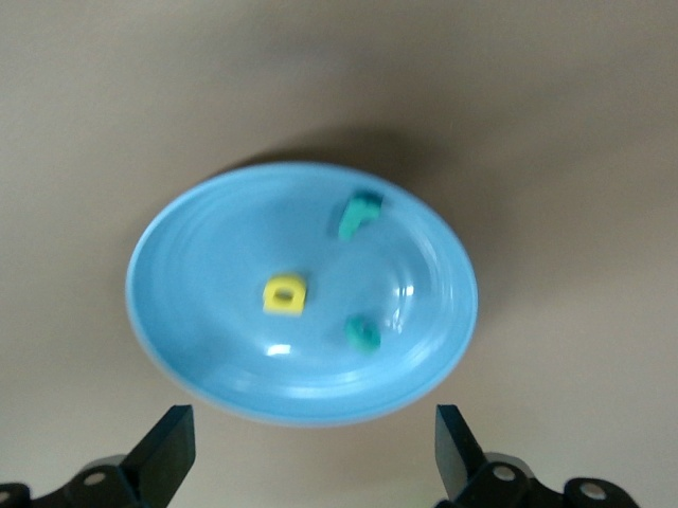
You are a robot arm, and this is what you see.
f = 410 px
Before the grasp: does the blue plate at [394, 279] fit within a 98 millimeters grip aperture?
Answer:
no
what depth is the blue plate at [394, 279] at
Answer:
0.242 meters
